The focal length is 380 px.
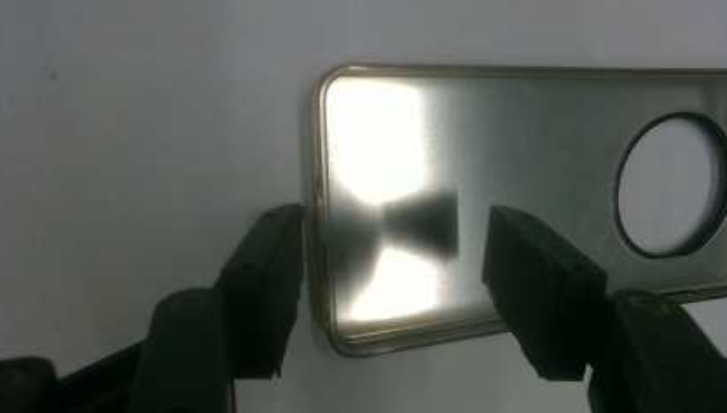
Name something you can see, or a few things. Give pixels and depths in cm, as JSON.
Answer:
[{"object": "phone case", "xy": [514, 172], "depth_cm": 11.9}]

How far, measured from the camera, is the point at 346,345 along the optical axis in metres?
0.111

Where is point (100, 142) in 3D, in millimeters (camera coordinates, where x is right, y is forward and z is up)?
(-62, 88, 15)

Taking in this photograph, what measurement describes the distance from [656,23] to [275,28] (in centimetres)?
12.4

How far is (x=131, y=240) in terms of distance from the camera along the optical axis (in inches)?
3.68

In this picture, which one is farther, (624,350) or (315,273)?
(315,273)

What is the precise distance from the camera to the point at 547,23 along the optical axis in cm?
11.5

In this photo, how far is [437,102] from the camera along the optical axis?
0.357 feet

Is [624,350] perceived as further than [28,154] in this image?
No

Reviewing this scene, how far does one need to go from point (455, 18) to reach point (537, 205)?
63 millimetres

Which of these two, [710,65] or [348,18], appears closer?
[348,18]

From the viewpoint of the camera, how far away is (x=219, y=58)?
0.303 ft

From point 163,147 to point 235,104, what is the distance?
2.0cm

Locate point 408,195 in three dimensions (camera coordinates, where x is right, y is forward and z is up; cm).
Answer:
(1.3, 11.0, 0.3)

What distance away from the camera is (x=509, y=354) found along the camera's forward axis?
13.0 centimetres

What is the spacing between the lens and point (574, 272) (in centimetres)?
6.3

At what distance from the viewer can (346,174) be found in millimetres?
105

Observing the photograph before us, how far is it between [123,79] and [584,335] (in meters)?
0.110
